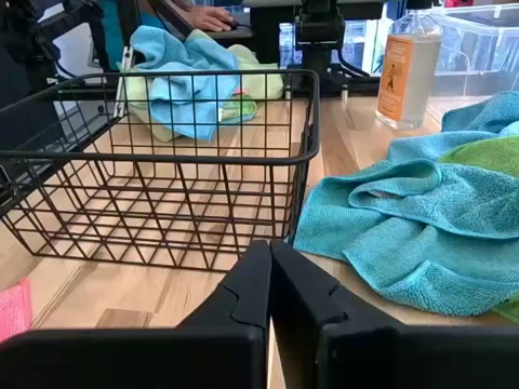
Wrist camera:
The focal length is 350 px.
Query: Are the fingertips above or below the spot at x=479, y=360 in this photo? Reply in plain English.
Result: The fingertips appear above the spot at x=479, y=360 in the photo.
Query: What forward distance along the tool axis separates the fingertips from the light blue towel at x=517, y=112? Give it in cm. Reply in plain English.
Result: The light blue towel at x=517, y=112 lies ahead of the gripper tips, along the gripper axis, by 29.3 cm.
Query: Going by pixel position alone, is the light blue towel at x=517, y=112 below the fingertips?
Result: No.
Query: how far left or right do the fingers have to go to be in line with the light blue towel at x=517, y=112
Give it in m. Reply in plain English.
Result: The side-to-side move that centers the gripper on the light blue towel at x=517, y=112 is 0.294 m right.
